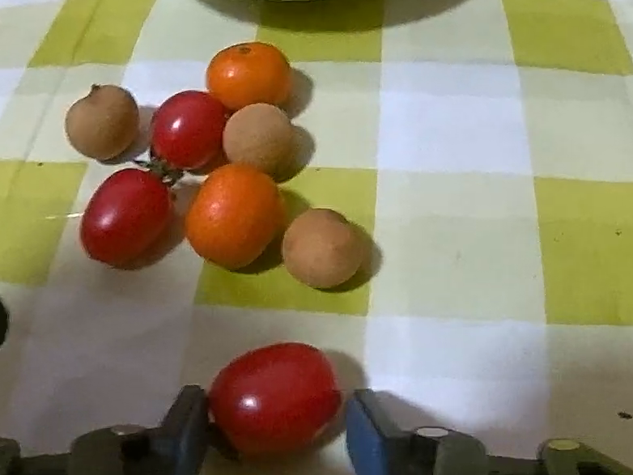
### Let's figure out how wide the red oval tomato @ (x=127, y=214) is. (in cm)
about 3.5 centimeters

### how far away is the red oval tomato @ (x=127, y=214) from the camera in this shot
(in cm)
about 19.6 centimeters

